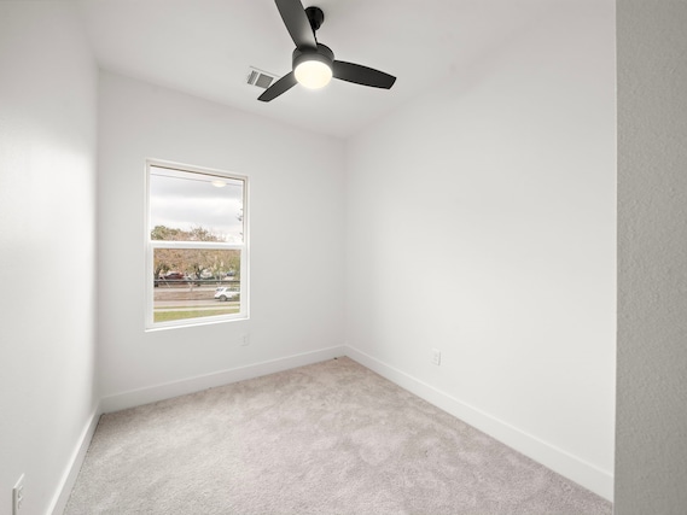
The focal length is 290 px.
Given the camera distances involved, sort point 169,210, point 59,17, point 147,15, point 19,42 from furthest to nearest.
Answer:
point 169,210 > point 147,15 > point 59,17 > point 19,42

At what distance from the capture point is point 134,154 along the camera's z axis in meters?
2.38

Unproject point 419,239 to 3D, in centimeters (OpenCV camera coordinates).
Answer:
(69, -17, 273)

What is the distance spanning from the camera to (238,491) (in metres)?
1.58

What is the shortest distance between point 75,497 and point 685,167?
2715 mm

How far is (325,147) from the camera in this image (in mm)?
3499

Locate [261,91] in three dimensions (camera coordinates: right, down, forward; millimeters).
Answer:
(-740, -1489, 2595)

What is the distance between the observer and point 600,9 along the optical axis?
164 centimetres

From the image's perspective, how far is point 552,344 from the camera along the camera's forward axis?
6.11ft

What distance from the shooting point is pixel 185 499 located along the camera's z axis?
4.95 feet

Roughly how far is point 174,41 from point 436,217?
7.72ft

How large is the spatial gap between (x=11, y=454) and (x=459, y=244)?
2.64 meters

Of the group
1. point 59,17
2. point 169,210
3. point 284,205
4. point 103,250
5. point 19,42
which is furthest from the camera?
point 284,205

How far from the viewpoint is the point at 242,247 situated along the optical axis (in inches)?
119

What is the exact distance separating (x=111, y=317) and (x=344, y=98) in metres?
2.75

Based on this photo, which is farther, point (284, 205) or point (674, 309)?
point (284, 205)

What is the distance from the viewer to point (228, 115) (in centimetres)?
283

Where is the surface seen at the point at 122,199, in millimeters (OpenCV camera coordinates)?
(-1829, -479, 2346)

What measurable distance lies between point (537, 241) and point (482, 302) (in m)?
0.57

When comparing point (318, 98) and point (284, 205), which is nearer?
point (318, 98)

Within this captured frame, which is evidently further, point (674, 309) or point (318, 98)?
point (318, 98)

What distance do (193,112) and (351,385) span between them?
296 cm

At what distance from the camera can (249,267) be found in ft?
9.83
